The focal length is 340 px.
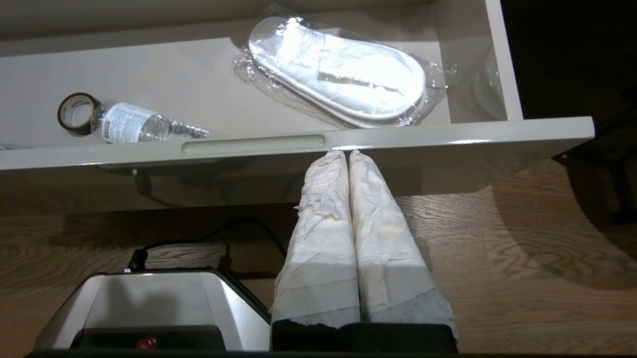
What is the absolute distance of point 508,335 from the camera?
30.54 inches

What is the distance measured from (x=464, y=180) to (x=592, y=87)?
820 mm

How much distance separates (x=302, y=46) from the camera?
507mm

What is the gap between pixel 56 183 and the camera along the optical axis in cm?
33.6

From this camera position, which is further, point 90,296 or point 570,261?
point 570,261

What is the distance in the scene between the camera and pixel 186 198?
417 millimetres

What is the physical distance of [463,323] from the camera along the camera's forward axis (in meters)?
0.784

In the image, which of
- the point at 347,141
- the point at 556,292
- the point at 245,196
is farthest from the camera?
the point at 556,292

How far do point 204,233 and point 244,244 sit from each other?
4.36 inches

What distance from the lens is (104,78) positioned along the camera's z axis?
54.5cm

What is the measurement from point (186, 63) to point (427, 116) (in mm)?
391

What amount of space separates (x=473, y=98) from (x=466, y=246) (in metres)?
0.511

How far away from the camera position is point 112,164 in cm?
28.9

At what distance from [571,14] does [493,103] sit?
2.911ft

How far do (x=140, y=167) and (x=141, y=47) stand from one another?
1.176 feet

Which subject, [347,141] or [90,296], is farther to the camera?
[90,296]

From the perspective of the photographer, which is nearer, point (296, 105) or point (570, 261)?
point (296, 105)

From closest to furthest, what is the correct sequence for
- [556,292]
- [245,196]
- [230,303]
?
[245,196]
[230,303]
[556,292]

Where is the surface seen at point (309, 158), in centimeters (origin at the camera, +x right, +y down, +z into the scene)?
(-0.7, -1.8, 29.2)

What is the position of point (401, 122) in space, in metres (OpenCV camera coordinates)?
(0.117, -0.078, 0.471)

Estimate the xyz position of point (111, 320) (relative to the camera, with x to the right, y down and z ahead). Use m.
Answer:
(-0.364, 0.250, 0.580)

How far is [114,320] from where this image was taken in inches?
22.84

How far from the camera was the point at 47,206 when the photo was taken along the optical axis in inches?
17.13
